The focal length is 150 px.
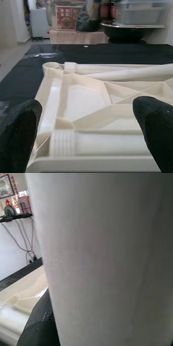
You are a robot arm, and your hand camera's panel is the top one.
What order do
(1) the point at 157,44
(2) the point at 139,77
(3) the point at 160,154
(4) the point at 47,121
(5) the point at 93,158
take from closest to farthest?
(3) the point at 160,154, (5) the point at 93,158, (4) the point at 47,121, (2) the point at 139,77, (1) the point at 157,44

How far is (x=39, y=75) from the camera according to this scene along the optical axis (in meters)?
0.494

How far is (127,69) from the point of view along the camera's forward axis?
1.503 feet

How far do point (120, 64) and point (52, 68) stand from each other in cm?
23.3

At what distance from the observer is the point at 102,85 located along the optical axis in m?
0.403

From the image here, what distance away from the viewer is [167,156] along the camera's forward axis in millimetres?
72

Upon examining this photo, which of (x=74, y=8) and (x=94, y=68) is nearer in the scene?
(x=94, y=68)

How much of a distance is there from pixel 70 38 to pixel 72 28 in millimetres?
86

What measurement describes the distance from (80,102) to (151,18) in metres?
0.841

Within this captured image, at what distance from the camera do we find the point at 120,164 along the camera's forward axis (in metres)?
0.210

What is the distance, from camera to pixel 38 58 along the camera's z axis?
2.085ft

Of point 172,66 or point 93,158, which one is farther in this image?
point 172,66

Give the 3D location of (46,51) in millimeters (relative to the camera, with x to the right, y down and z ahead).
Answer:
(-202, -177, 735)

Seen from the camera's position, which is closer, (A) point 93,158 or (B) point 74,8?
(A) point 93,158

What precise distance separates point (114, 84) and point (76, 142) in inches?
8.97

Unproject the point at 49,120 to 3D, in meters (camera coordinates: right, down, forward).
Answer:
(-0.073, 0.067, 0.289)

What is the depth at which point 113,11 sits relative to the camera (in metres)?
1.208

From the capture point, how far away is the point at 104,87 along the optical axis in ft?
1.289

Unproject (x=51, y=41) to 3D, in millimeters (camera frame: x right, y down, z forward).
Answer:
(-312, -400, 1304)

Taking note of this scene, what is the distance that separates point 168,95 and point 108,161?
271 mm

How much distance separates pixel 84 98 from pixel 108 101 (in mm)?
67

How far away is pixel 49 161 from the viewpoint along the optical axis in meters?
0.203

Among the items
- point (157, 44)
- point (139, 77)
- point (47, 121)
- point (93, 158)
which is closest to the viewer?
point (93, 158)
